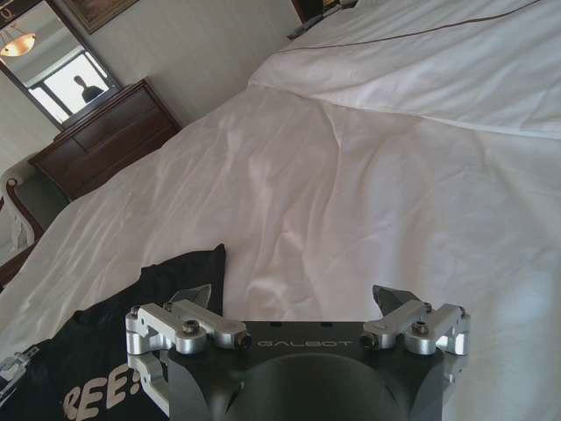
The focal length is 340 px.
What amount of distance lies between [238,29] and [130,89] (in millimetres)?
1212

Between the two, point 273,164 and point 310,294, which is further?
point 273,164

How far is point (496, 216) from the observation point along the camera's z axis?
35.8 cm

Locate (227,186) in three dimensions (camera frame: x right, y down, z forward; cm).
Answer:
(-11.1, -6.1, 77.5)

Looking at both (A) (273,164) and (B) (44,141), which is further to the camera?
(B) (44,141)

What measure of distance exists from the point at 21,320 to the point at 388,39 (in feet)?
3.463

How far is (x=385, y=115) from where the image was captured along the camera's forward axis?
0.648m

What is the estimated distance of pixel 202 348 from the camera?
4.70 inches

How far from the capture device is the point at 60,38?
2847 mm

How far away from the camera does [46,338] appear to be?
69.6cm

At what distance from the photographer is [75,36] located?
2.871 m

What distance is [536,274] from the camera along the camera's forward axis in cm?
29.3

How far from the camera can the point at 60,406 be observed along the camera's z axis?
0.477m

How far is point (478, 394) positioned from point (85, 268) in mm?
868

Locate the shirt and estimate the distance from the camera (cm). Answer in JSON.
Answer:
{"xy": [104, 352], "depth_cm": 52.6}

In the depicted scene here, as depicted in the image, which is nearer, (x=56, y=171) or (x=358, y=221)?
(x=358, y=221)

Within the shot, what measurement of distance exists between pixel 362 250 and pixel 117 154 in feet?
9.717

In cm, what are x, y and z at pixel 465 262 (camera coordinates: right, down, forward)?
(18.6, 4.9, 33.7)
